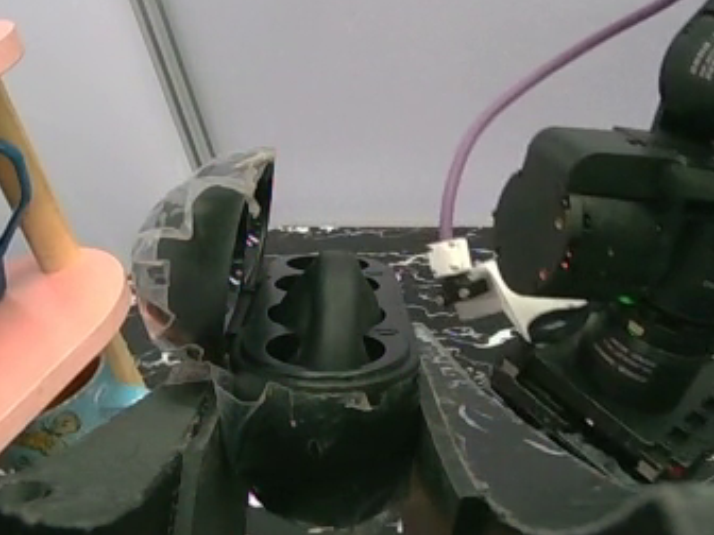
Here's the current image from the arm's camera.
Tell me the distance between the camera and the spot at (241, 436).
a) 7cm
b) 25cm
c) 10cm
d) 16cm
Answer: c) 10cm
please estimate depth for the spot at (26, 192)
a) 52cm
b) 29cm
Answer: a) 52cm
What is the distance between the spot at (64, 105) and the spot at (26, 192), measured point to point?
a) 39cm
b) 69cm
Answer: a) 39cm
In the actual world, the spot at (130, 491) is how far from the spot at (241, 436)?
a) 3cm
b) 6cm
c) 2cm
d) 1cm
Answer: a) 3cm
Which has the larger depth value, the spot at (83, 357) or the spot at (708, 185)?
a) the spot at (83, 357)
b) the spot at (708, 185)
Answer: a) the spot at (83, 357)
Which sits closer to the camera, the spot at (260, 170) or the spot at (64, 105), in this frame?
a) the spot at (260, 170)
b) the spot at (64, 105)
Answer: a) the spot at (260, 170)
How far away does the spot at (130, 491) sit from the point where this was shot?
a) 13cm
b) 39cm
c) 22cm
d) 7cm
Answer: d) 7cm
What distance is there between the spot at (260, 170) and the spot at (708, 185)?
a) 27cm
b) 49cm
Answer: a) 27cm
